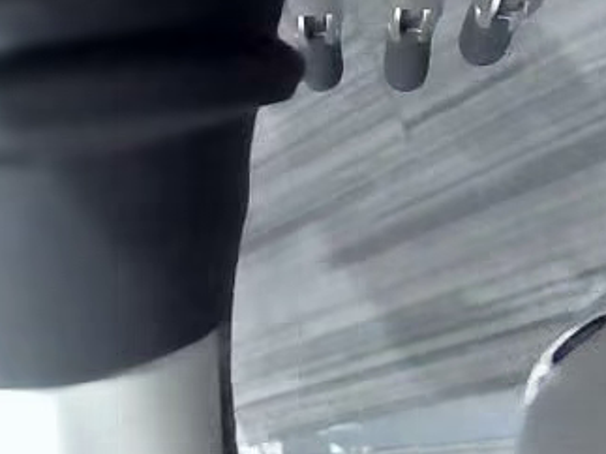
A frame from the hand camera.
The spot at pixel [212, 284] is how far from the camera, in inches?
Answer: ~2.5 in
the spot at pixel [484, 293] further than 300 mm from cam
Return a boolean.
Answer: True
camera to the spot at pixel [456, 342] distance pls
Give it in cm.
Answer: ~67.8 cm
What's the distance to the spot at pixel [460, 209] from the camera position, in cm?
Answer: ~65.0 cm
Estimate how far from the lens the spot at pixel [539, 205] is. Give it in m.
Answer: ~0.594 m
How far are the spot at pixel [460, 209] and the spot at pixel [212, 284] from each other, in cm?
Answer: ~61.7 cm
